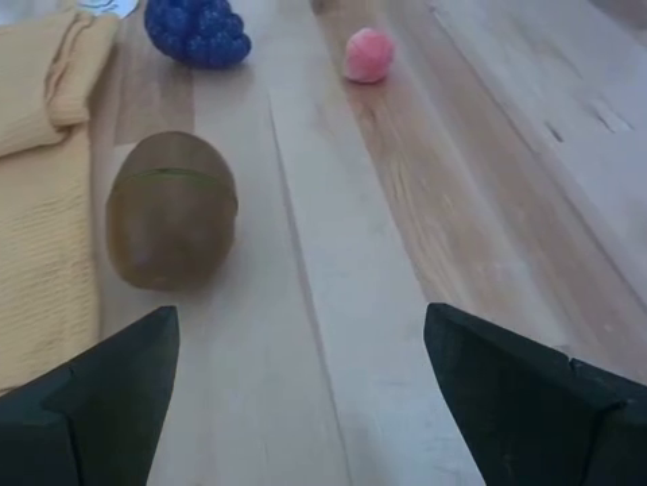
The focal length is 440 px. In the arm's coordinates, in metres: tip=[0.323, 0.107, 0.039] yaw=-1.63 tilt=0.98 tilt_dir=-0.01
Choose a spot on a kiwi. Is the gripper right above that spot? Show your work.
Kiwi: pixel (171, 209)
Going straight down, the gripper lands at: (303, 391)
Offset right in the picture ≈ -0.044 m
Offset up in the picture ≈ 0.052 m
Picture right, in the arm's axes = (cos(yaw), sin(yaw)) = (cos(-1.63), sin(-1.63)) = (-0.059, -0.998)
Picture up, in the arm's axes = (-sin(yaw), cos(yaw)) = (0.998, -0.059)
Move = offset right * picture right + offset up * picture up = -0.044 * (-0.059, -0.998) + 0.052 * (0.998, -0.059) = (0.054, 0.041) m
Target = tip + move = (0.323, 0.107) + (0.054, 0.041) = (0.377, 0.148) m
Length of the move = sqrt(0.054^2 + 0.041^2) = 0.068 m
Lined up (within 0.02 m)? 0.068 >= 0.02, so no
